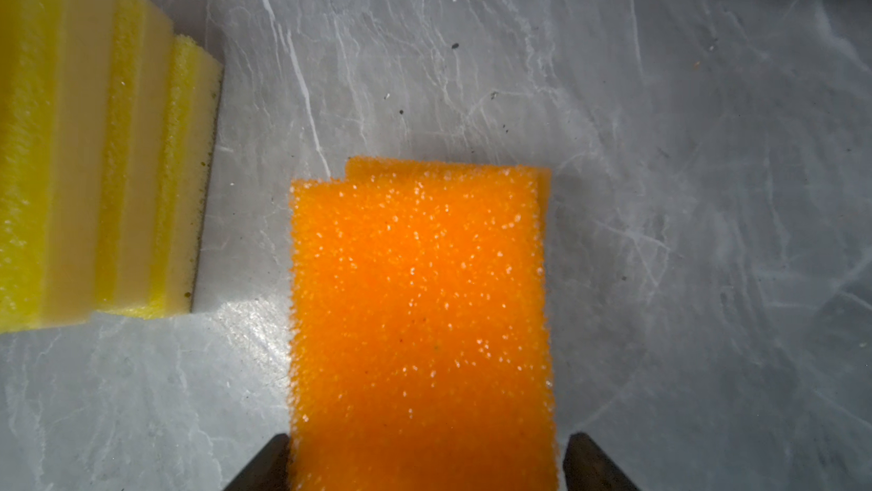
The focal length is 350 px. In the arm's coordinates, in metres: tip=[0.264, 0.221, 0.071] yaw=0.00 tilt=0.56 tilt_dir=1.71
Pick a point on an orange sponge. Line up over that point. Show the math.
Orange sponge: pixel (421, 371)
Spot straight below the gripper: (451, 392)
Error right in the picture ≈ -0.004 m
Error up in the picture ≈ 0.022 m
Picture right, in the arm's axes = (cos(yaw), sin(yaw)) = (cos(0.00), sin(0.00)) = (1.000, 0.000)
Picture up, in the arm's axes = (-sin(yaw), cos(yaw)) = (0.000, 1.000)
Move = error right × picture right + error up × picture up = -0.004 × (1.000, 0.000) + 0.022 × (0.000, 1.000) = (-0.004, 0.022) m
Target = tip + move = (0.264, 0.221) + (-0.004, 0.022) = (0.260, 0.243) m
Distance to move = √((-0.004)² + 0.022²) = 0.022 m
Already lined up (within 0.02 m)? 0.022 ≥ 0.02, so no
